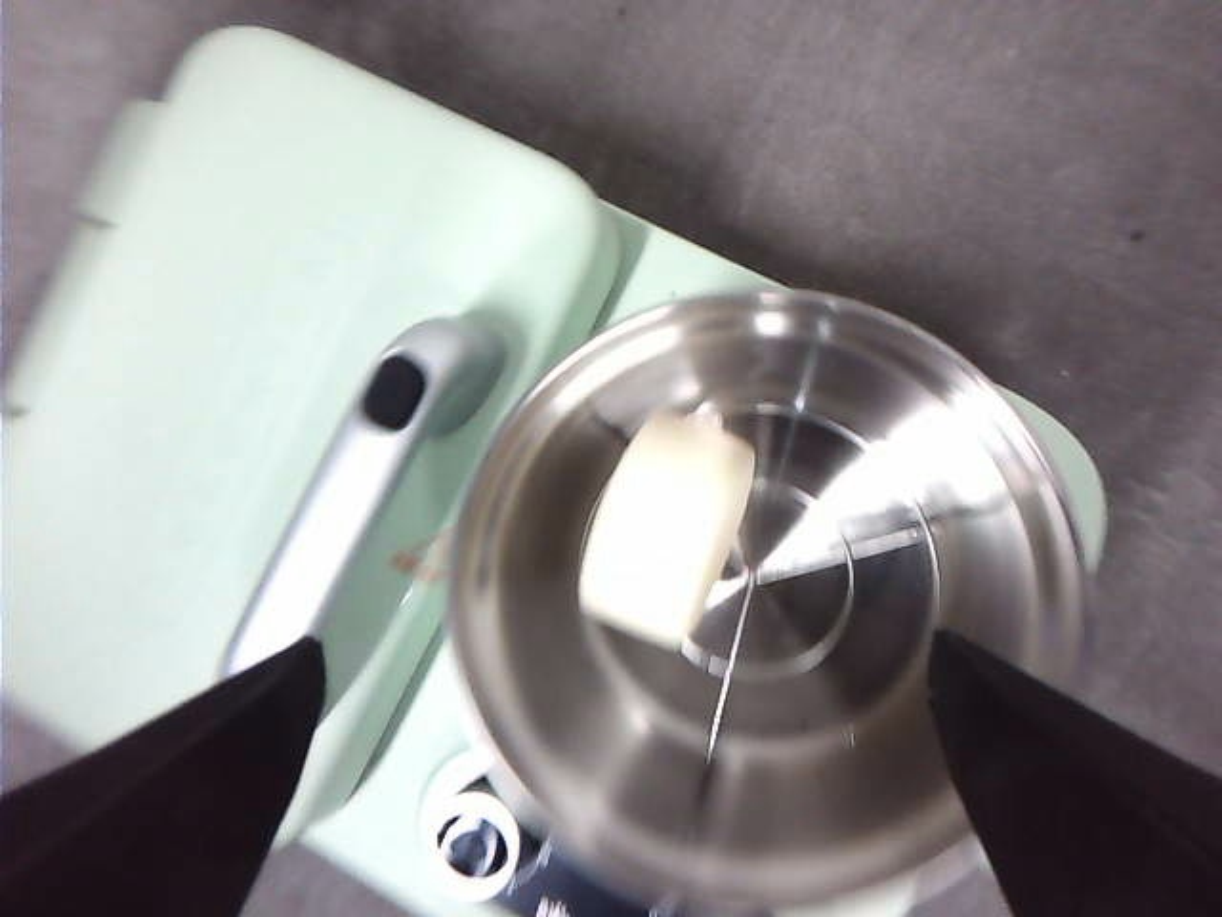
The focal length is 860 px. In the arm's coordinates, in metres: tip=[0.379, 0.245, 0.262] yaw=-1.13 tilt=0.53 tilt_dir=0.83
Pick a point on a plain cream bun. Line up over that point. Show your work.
Plain cream bun: at (657, 524)
Where the gripper would land: (730, 604)
Offset right in the image: about -0.013 m
Offset up in the image: about 0.023 m
Image right, in the arm's axes = (cos(yaw), sin(yaw)) = (cos(-1.13), sin(-1.13)) = (0.427, -0.904)
Image up, in the arm's axes = (-sin(yaw), cos(yaw)) = (0.904, 0.427)
Move = offset right * image right + offset up * image up = -0.013 * (0.427, -0.904) + 0.023 * (0.904, 0.427) = (0.015, 0.022) m
New position = tip + move = (0.379, 0.245) + (0.015, 0.022) = (0.394, 0.267) m
Length of the move = sqrt(0.015^2 + 0.022^2) = 0.027 m
Lined up before moving (within 0.02 m)? 0.027 >= 0.02, so no
